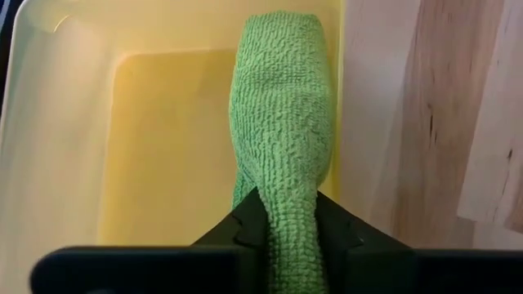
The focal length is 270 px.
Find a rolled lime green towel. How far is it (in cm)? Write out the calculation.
Position in the image: (282, 107)
Edge pixels: (234, 152), (331, 152)
Size in pixels = 331 - 234 = 97 px
Real size ≈ 3.5 cm
Distance = focal length · real size / size in pixels = 270 · 3.5 / 97 = 9.7 cm
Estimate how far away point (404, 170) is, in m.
0.144
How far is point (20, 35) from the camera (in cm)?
20.8
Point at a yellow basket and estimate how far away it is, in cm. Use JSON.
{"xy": [164, 147], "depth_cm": 18.4}
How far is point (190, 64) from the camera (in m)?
0.185
